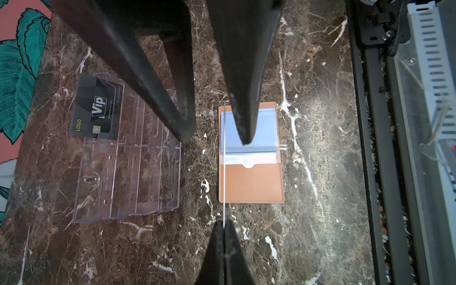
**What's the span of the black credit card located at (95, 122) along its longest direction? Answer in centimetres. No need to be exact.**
~9cm.

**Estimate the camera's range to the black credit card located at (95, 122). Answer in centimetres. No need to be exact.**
~24cm.

